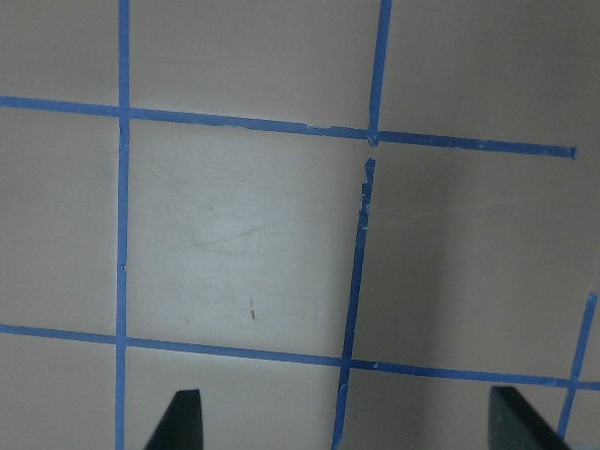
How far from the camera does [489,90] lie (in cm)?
43.3

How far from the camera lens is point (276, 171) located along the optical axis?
0.458m

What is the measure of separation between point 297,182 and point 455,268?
17.9 centimetres

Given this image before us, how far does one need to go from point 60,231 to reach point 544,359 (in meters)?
0.513

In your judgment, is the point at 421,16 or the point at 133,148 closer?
the point at 421,16

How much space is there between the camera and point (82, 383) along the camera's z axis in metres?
0.515

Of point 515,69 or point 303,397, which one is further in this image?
point 303,397

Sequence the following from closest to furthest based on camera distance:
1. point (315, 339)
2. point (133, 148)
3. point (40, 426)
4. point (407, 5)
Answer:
point (407, 5), point (133, 148), point (315, 339), point (40, 426)

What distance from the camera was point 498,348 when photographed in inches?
19.06

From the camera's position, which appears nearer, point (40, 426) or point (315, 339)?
point (315, 339)

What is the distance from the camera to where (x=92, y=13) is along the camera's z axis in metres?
0.437

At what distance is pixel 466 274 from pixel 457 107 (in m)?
0.164

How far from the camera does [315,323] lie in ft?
1.602

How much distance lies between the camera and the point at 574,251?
1.508 feet

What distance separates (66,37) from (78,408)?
388 mm

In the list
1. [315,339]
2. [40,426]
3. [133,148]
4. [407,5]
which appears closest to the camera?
[407,5]

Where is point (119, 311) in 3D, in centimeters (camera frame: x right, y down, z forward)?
(-18.9, 9.1, 49.5)

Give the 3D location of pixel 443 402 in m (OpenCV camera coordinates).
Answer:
(0.153, 0.190, 0.499)

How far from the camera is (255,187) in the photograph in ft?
1.517

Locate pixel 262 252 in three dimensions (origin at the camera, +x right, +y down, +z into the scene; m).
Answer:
(-0.037, 0.028, 0.475)

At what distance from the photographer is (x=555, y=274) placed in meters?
0.465

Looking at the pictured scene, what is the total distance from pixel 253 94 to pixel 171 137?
0.090m

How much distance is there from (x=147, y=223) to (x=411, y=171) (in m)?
0.265
